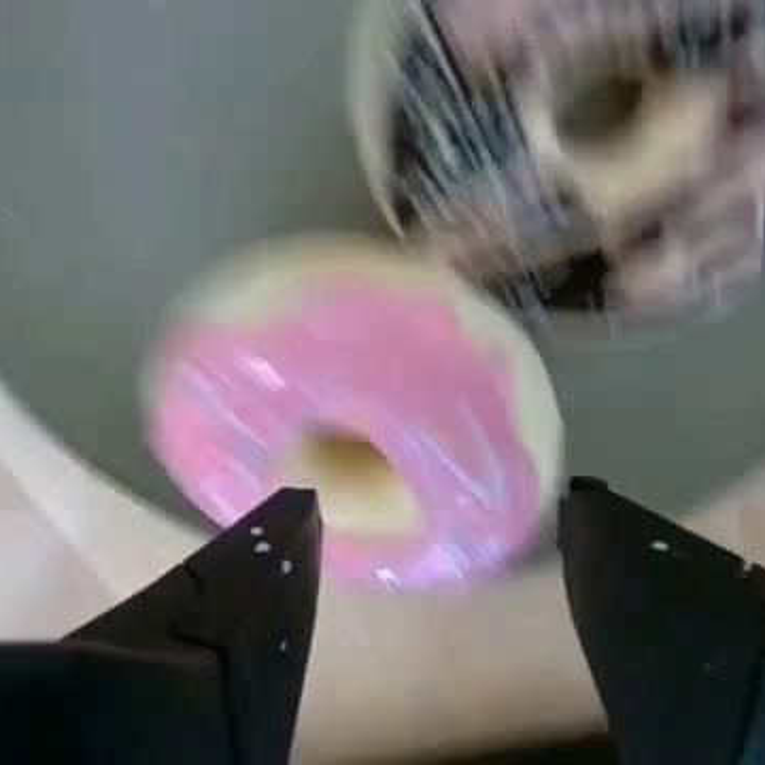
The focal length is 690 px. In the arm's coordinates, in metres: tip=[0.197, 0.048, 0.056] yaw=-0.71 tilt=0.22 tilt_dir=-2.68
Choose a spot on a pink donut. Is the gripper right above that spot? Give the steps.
Pink donut: pixel (351, 415)
Where the gripper would land: (442, 429)
Gap right in the picture ≈ -0.017 m
Gap up in the picture ≈ 0.003 m
Picture right, in the arm's axes = (cos(yaw), sin(yaw)) = (cos(-0.71), sin(-0.71)) = (0.758, -0.652)
Picture up, in the arm's axes = (-sin(yaw), cos(yaw)) = (0.652, 0.758)
Move = gap right · picture right + gap up · picture up = -0.017 · (0.758, -0.652) + 0.003 · (0.652, 0.758) = (-0.011, 0.013) m
New position = tip + move = (0.197, 0.048) + (-0.011, 0.013) = (0.186, 0.061) m
Distance to move = √((-0.011)² + 0.013²) = 0.017 m
Lined up (within 0.02 m)? 0.017 < 0.02, so yes
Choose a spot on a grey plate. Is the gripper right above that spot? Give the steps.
Grey plate: pixel (73, 192)
Where the gripper would land: (442, 429)
Gap right in the picture ≈ -0.077 m
Gap up in the picture ≈ 0.033 m
Picture right, in the arm's axes = (cos(yaw), sin(yaw)) = (cos(-0.71), sin(-0.71)) = (0.758, -0.652)
Picture up, in the arm's axes = (-sin(yaw), cos(yaw)) = (0.652, 0.758)
Move = gap right · picture right + gap up · picture up = -0.077 · (0.758, -0.652) + 0.033 · (0.652, 0.758) = (-0.037, 0.075) m
New position = tip + move = (0.197, 0.048) + (-0.037, 0.075) = (0.160, 0.123) m
Distance to move = √((-0.037)² + 0.075²) = 0.084 m
Lined up (within 0.02 m)? 0.084 ≥ 0.02, so no
